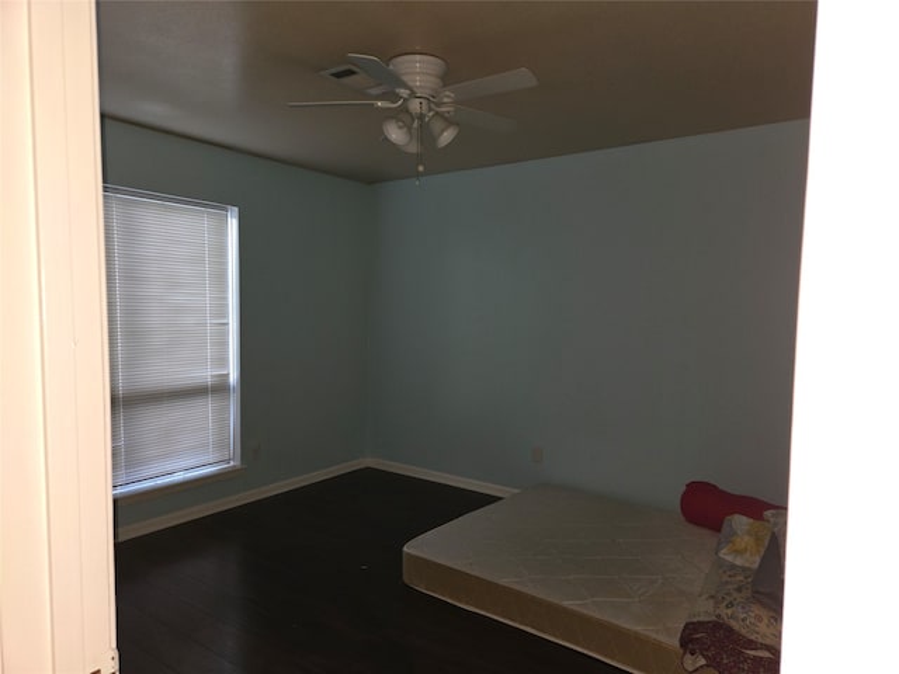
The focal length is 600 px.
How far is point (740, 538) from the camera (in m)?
2.85
